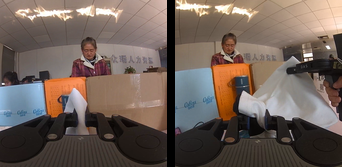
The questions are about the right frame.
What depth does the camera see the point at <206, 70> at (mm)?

About 372mm.

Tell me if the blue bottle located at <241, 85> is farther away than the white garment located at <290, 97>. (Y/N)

Y.

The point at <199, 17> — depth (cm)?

That's 170.8cm.

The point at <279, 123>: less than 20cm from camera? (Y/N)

Y.

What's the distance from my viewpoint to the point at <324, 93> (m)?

0.522m from the camera.

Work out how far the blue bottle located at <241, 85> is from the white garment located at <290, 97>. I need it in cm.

Roughly 25.8cm.

